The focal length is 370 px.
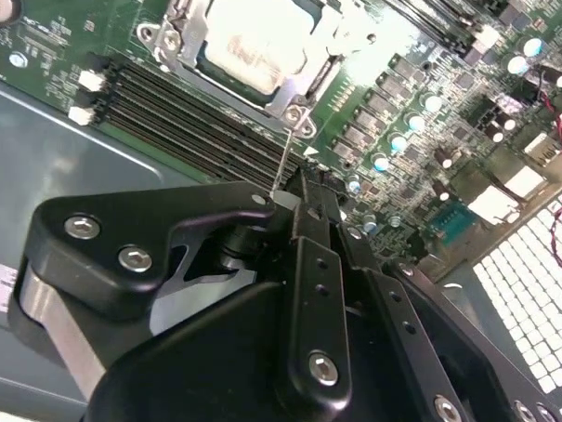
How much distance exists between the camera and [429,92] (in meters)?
0.190

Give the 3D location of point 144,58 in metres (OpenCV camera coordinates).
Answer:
(-0.069, -0.077, 0.185)

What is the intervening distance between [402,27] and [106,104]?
0.154 meters

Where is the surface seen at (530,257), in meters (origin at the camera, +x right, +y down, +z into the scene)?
(0.124, 0.023, 0.180)

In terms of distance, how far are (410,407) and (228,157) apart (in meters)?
0.171

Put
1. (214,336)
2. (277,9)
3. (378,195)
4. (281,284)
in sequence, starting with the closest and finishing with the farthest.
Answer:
1. (214,336)
2. (281,284)
3. (277,9)
4. (378,195)

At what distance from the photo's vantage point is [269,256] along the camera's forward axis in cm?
11.3

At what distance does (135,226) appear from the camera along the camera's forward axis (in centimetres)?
7.8

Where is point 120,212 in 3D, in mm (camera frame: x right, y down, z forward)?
(-35, 0, 80)

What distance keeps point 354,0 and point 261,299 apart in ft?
0.489

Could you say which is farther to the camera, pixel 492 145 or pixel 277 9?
pixel 492 145

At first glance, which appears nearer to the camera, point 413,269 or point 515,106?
point 413,269

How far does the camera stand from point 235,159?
0.214m

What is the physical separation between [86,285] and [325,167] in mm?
168

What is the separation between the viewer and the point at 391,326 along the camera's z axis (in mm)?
81

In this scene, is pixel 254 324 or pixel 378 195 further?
pixel 378 195

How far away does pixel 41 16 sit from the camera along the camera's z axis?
0.176m

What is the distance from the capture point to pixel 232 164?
0.216m

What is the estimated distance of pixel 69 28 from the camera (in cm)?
17.9

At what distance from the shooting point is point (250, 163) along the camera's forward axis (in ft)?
0.706

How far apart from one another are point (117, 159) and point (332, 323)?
0.575 feet

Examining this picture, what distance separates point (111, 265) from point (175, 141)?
0.504 feet

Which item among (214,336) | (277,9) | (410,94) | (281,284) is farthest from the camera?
(410,94)
